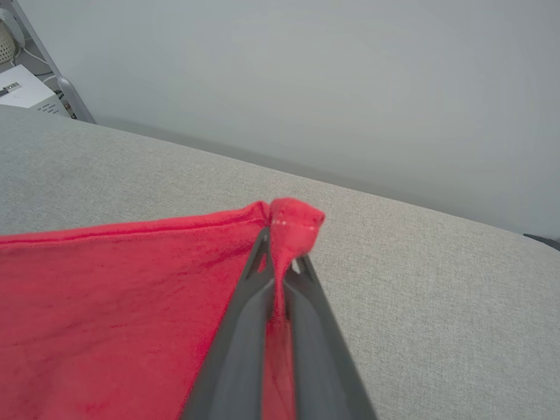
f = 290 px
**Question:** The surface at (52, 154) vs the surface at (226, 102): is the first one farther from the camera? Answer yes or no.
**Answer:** no

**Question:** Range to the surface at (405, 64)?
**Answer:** 35.3 cm

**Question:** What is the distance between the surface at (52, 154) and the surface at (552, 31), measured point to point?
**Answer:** 58.6 cm

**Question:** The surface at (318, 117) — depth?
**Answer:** 46.6 cm

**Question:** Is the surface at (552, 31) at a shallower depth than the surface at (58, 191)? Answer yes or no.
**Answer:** yes

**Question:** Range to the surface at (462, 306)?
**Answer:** 29.3 cm

